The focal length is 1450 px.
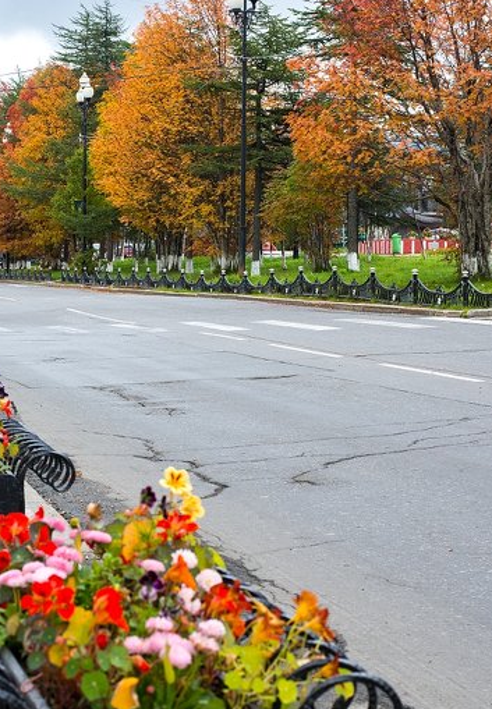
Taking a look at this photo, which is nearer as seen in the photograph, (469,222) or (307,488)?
(307,488)

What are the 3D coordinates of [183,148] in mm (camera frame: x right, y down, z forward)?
(-2622, -8613, 60580)

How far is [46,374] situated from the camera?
1891cm

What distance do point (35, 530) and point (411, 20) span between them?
1394 inches

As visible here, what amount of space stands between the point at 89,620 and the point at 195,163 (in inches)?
2218

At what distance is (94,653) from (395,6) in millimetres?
36421

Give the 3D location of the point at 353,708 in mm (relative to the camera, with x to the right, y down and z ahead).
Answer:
(414, 1365, 5572)

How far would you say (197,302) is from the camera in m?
39.3

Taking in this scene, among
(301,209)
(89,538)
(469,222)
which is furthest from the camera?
(301,209)

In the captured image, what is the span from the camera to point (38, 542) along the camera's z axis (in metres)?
3.79

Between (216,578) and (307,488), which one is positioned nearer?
(216,578)

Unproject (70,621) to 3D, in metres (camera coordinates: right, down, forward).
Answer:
(-0.38, 0.58, 3.13)

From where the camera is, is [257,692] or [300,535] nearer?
[257,692]

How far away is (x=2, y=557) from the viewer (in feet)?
12.4

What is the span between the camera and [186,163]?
60.6m

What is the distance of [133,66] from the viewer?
62.1 metres

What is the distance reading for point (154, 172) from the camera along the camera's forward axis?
60.7m

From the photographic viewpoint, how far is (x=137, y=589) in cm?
349

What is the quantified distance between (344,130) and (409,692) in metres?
34.8

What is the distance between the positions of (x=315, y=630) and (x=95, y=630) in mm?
557

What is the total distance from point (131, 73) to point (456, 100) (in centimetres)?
2828

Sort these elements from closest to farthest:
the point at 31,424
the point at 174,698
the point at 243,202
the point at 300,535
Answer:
1. the point at 174,698
2. the point at 300,535
3. the point at 31,424
4. the point at 243,202

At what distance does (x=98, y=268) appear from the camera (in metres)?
78.0
